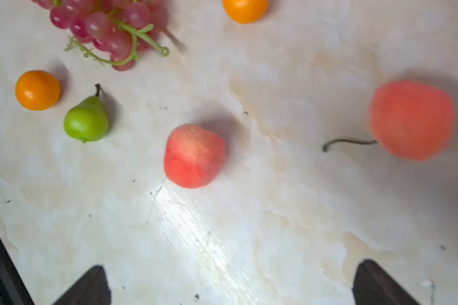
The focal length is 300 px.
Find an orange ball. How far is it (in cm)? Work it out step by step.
Pixel: (37, 86)
Endpoints: (38, 70), (38, 110)
Size in pixels = 110 - 70 = 40 px
Actual size ≈ 3.2 cm
Depth = focal length * actual size / size in pixels = 300 * 3.2 / 40 = 24.0 cm
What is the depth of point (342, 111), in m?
0.198
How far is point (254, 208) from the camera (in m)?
0.207
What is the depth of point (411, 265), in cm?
17.5
